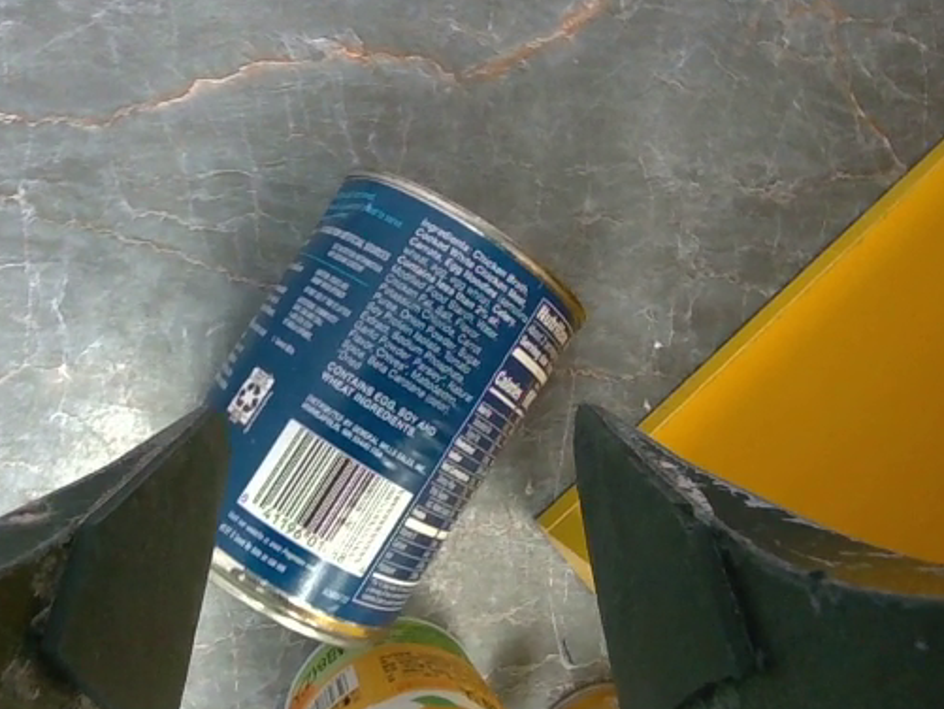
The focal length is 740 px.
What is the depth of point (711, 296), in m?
0.295
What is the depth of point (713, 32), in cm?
29.1
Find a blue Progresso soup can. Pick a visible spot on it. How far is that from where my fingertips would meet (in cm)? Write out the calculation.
Where the fingertips would meet: pixel (396, 416), depth ~ 14.9 cm
Blue Progresso soup can: pixel (404, 346), depth ~ 18.4 cm
Ahead = object depth - fingertip depth = 18.4 - 14.9 = 3.5 cm
Right of the fingertips ~ 0.1 cm
Down from the fingertips ~ -1.3 cm
Distance = sqrt(ahead**2 + right**2 + down**2) = sqrt(3.5**2 + 0.1**2 + (-1.3)**2) = 3.7 cm
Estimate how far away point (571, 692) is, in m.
0.288
